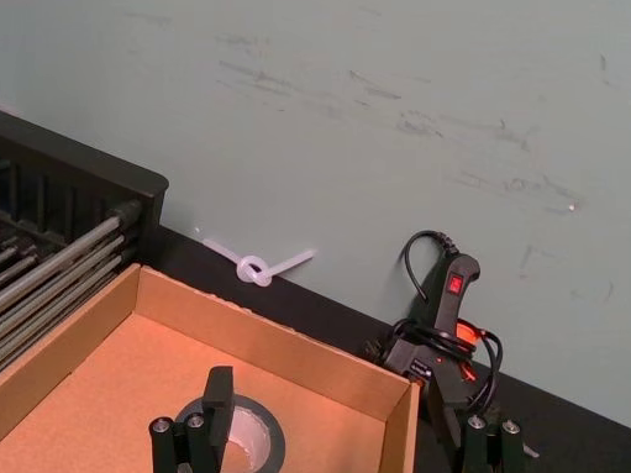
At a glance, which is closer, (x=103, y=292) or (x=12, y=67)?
(x=103, y=292)

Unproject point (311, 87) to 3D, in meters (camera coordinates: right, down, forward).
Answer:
(-0.003, -0.108, 0.353)

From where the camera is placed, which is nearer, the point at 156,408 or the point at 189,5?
the point at 156,408

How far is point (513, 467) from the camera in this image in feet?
0.47

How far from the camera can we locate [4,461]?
232mm

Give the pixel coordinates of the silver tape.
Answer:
[231, 437]

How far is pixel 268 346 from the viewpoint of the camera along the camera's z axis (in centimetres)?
32.0

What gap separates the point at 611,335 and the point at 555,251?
0.08 m

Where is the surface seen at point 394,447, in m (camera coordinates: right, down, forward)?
(0.046, 0.123, 0.281)

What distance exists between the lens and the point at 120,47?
0.39m

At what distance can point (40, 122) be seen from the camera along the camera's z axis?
44.6 centimetres

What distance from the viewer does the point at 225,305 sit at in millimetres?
317

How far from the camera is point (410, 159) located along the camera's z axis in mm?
351

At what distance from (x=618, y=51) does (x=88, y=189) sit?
341mm

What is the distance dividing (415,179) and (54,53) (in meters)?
0.32

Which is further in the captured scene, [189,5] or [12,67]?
[12,67]

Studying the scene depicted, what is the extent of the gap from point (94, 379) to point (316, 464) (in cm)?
13.9

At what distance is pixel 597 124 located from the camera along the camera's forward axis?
30.4 cm
